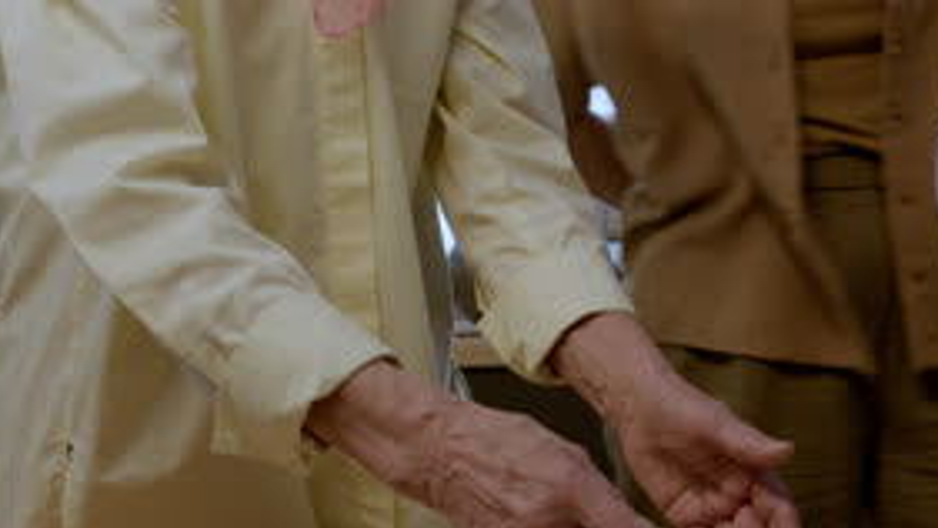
the sleeve cuff at pixel column 285, row 379 camera distance (feet) = 4.6
the sleeve cuff at pixel column 285, row 379 max extent (feet) = 0.4
